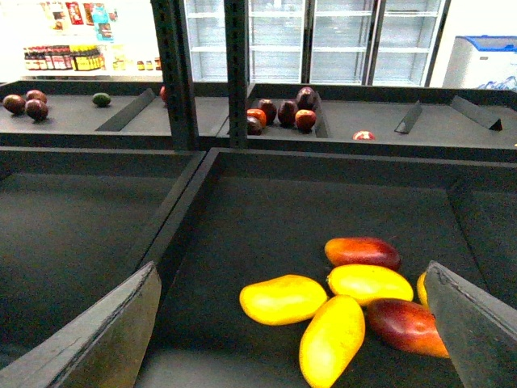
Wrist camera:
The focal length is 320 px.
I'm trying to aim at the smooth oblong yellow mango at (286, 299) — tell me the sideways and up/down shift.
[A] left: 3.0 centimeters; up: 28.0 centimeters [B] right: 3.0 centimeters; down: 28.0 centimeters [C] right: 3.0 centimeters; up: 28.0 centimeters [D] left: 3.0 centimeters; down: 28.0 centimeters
[B] right: 3.0 centimeters; down: 28.0 centimeters
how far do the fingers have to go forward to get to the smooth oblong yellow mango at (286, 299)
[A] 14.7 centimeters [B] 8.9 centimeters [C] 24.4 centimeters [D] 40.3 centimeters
[C] 24.4 centimeters
